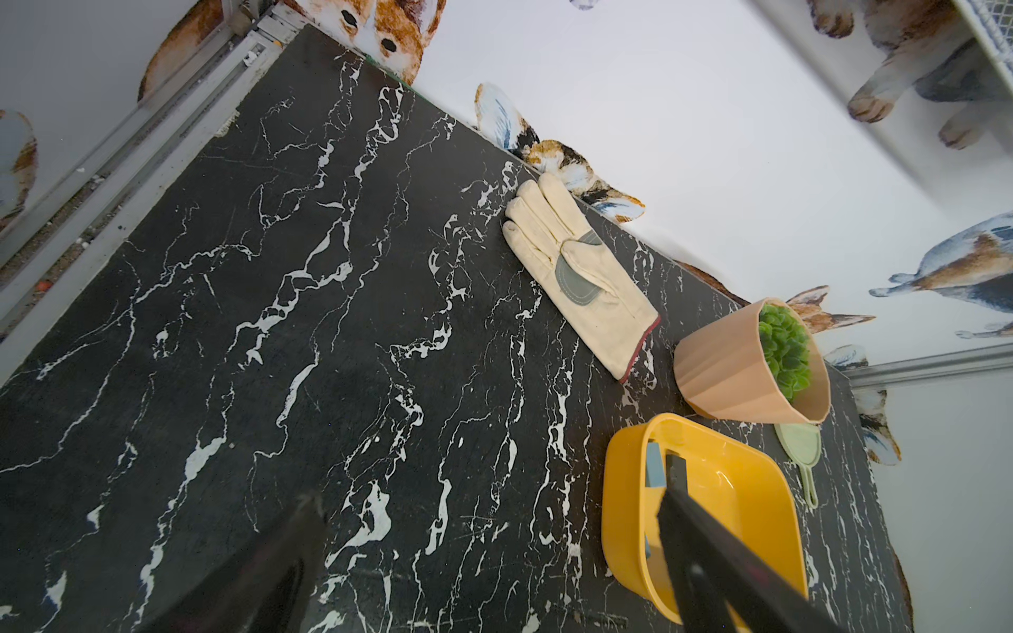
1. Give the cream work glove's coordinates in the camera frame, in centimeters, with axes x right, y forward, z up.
7.7, 44.2, 7.3
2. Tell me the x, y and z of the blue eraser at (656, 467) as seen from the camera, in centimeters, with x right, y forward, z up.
18.1, 40.0, -16.7
